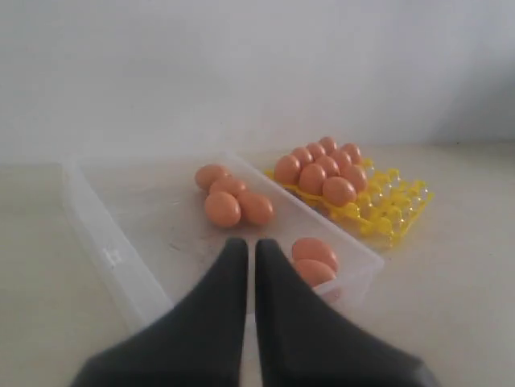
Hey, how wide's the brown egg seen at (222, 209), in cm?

approx. 5.3 cm

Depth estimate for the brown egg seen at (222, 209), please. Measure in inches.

approx. 20.2 in

